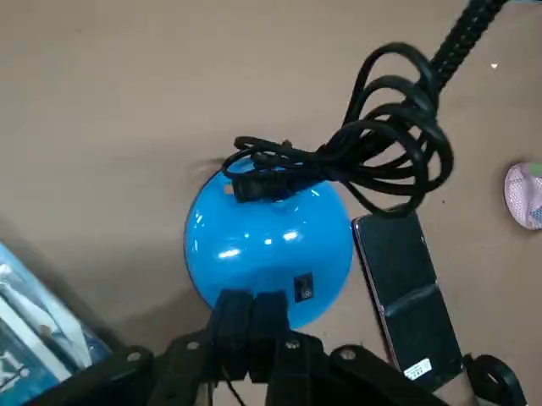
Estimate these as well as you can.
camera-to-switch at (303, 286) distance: 9.1 in
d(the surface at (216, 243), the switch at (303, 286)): 2.8 in
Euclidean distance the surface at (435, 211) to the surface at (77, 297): 12.8 in
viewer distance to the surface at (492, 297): 13.7 in
